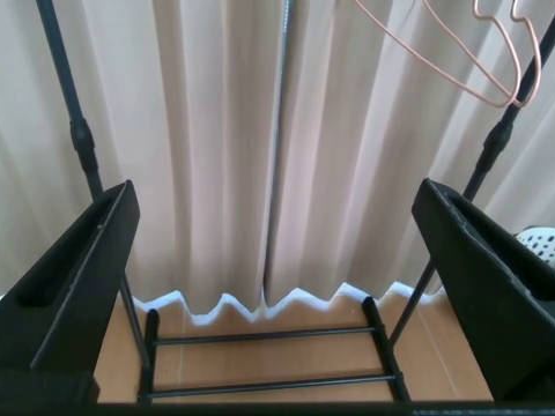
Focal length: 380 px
What is the depth separation between pixel (310, 136) and pixel (360, 350), the farther of the two? Answer in a sentence. -> Relative to the camera, pixel (360, 350) is deeper than pixel (310, 136) by 35.6 centimeters.
Find which of pixel (408, 310) and pixel (400, 30) lies farther from the camera. Answer in a sentence. -> Of pixel (408, 310) and pixel (400, 30), the camera is farther from pixel (408, 310).
How much further from the lens than pixel (353, 162) is pixel (383, 350)? Answer in a sentence. -> Compared with pixel (353, 162), pixel (383, 350) is farther from the lens by 29.3 centimeters.
Q: distance between pixel (353, 162) and pixel (400, 30)? Answer in a sentence. -> Measured point to point, pixel (353, 162) and pixel (400, 30) are 30.4 centimeters apart.
Pixel (383, 350) is how far from pixel (408, 310)? Answer in a sentence. -> A string stretched from pixel (408, 310) to pixel (383, 350) would measure 23.7 centimeters.
